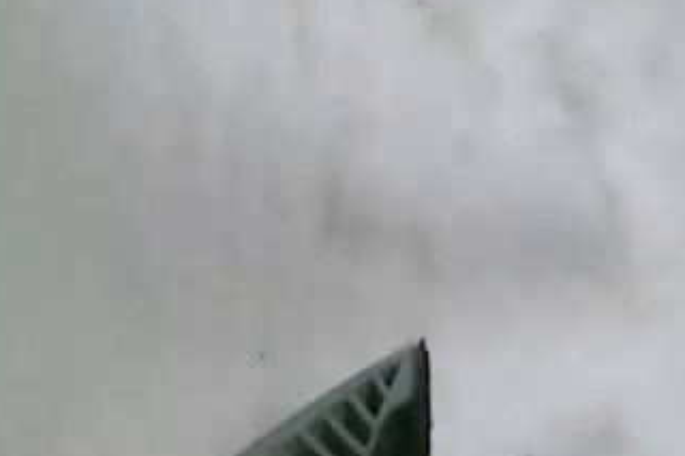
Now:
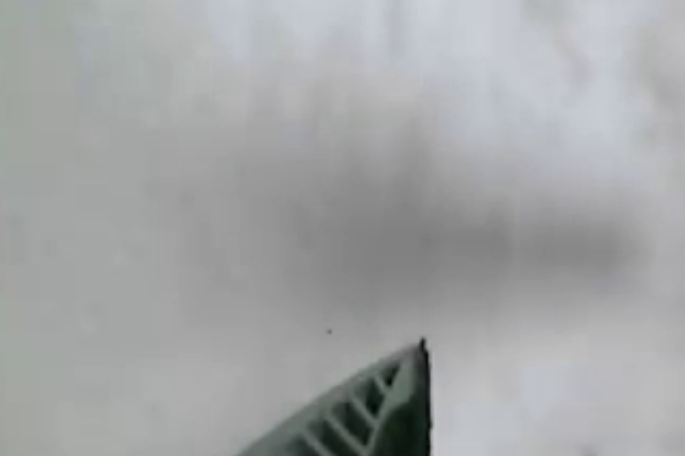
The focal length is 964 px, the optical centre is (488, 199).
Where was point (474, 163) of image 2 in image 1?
[393, 183]
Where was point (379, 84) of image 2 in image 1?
[294, 112]
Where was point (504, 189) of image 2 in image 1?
[424, 206]
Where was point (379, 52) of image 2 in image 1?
[291, 80]
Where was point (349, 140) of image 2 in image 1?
[268, 169]
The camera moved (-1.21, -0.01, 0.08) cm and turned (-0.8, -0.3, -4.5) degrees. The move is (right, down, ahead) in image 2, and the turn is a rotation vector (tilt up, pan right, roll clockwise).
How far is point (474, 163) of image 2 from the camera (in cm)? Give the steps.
Match in image 1: (393, 183)
Lens distortion: small
Corrected for the turn = (393, 183) rotated by (0.8, 0.3, 4.5) degrees = (400, 162)
Parallax in x = 400 − 474 = -74 px
Pixels from centre = 400 − 488 = -88 px
Depth = (focal length × move right − pixels from centre × move ahead) / parallax = (964 × (-1.21) − (-88) × 0.08) / (-74) = (-1166.44 − (-7.04)) / (-74) = -1159.4 / (-74) = 15.7 cm
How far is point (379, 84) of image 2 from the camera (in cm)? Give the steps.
Match in image 1: (294, 112)
Lens distortion: small
Corrected for the turn = (294, 112) rotated by (0.8, 0.3, 4.5) degrees = (307, 84)
Parallax in x = 307 − 379 = -72 px
Pixels from centre = 307 − 488 = -181 px
Depth = (focal length × move right − pixels from centre × move ahead) / parallax = (964 × (-1.21) − (-181) × 0.08) / (-72) = (-1166.44 − (-14.48)) / (-72) = -1151.96 / (-72) = 16.0 cm
